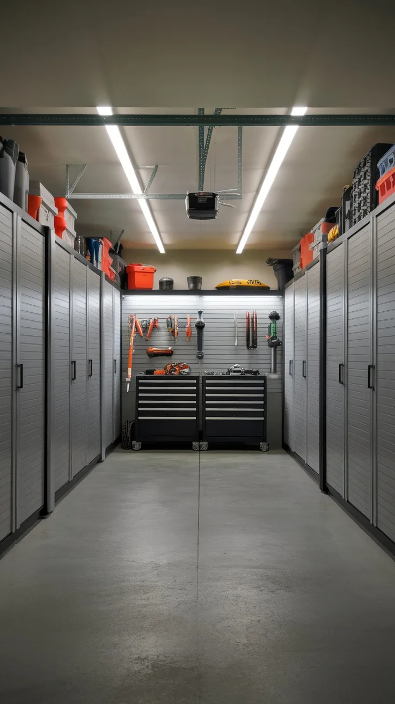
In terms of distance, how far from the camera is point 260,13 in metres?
2.27

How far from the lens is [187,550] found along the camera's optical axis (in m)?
3.00

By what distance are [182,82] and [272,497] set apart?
10.8 feet

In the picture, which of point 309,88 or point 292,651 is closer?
point 292,651

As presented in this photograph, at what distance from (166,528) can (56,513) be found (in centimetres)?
96

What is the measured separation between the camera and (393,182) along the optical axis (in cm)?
301

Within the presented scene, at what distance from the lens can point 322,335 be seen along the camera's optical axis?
4.54 meters

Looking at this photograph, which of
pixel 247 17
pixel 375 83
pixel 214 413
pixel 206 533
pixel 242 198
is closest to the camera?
pixel 247 17

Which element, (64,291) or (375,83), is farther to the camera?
(64,291)

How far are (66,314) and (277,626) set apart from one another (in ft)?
9.86

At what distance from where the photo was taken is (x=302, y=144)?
3965 mm

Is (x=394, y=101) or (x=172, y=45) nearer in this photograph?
(x=172, y=45)

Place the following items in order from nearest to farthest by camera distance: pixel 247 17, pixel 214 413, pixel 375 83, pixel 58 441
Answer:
pixel 247 17 < pixel 375 83 < pixel 58 441 < pixel 214 413

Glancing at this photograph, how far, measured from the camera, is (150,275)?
7.25m

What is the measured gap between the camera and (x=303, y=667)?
1.84 meters

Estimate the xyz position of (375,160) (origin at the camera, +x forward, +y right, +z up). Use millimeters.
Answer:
(3488, 1302, 1400)

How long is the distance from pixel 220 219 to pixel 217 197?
2.00 metres

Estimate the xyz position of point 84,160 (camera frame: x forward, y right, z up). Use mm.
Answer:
(4402, -1044, 1772)

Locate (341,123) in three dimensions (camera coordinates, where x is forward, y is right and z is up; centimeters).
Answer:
(304, 92, 146)

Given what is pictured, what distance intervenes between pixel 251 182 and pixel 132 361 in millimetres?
3370

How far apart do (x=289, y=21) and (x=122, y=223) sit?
14.3 feet

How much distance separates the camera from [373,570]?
107 inches

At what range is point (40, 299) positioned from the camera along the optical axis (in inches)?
142
